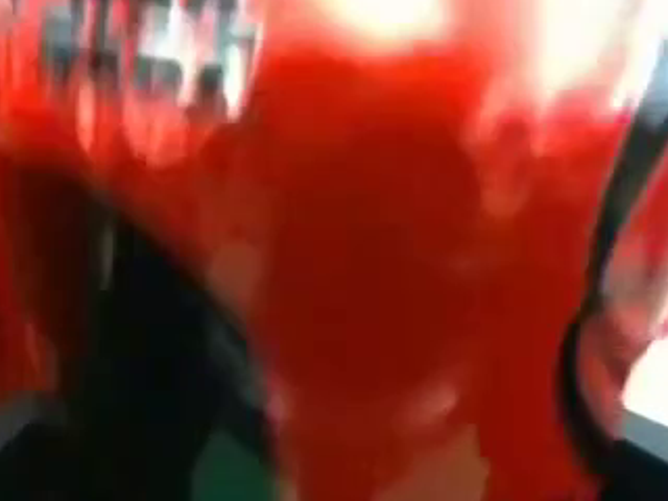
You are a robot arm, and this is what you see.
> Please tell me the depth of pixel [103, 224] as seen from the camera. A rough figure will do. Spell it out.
six centimetres
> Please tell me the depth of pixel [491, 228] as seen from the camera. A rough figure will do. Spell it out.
six centimetres
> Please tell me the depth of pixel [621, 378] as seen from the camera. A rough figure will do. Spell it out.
seven centimetres
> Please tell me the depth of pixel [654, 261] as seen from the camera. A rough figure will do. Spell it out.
seven centimetres
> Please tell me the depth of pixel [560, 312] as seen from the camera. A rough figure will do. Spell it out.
six centimetres
